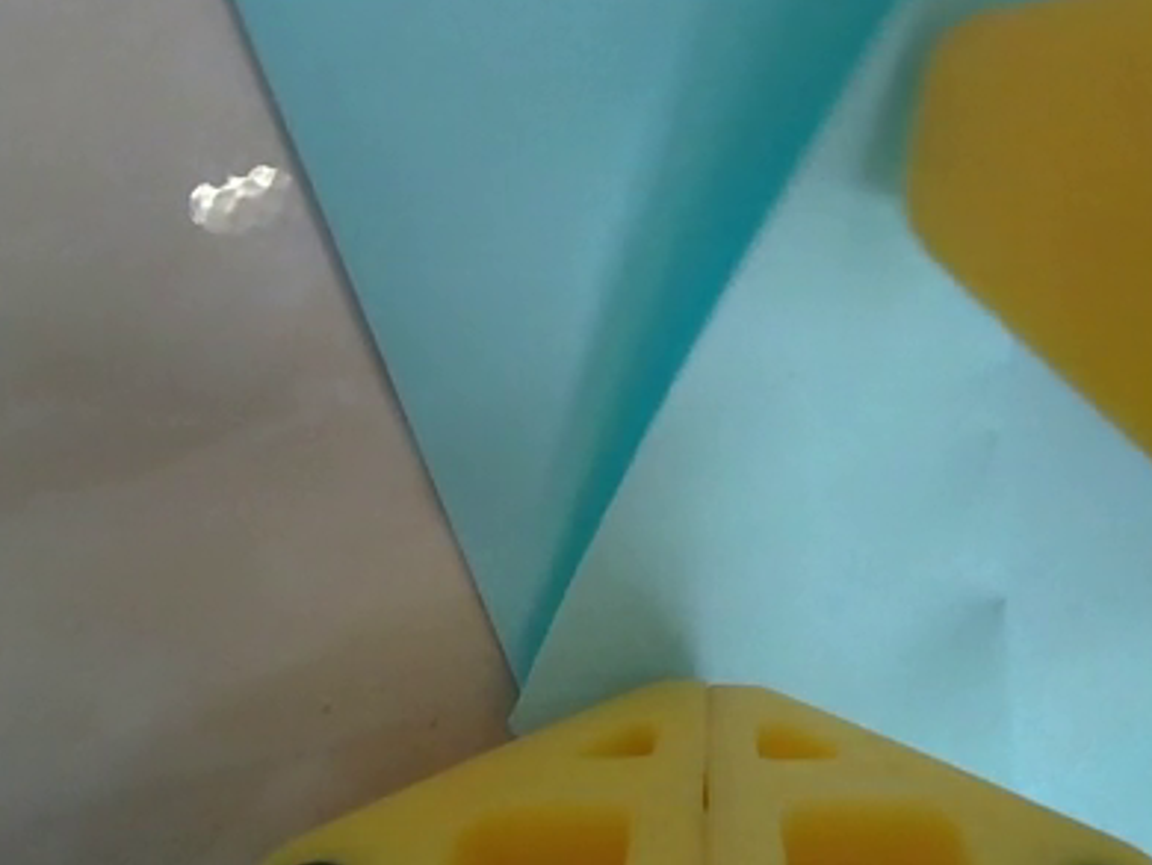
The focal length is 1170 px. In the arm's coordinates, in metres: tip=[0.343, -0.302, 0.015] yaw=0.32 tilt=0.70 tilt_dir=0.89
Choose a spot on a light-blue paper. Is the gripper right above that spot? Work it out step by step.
Light-blue paper: at (589, 60)
Where the gripper would land: (703, 739)
Error right in the image ≈ -0.011 m
Error up in the image ≈ 0.054 m
Image right, in the arm's axes = (cos(yaw), sin(yaw)) = (cos(0.32), sin(0.32)) = (0.949, 0.315)
Image up, in the arm's axes = (-sin(yaw), cos(yaw)) = (-0.315, 0.949)
Move = error right × image right + error up × image up = -0.011 × (0.949, 0.315) + 0.054 × (-0.315, 0.949) = (-0.027, 0.048) m
New position = tip + move = (0.343, -0.302) + (-0.027, 0.048) = (0.316, -0.254) m
Length of the move = √((-0.027)² + 0.048²) = 0.055 m
Lined up (within 0.02 m)? 0.055 ≥ 0.02, so no
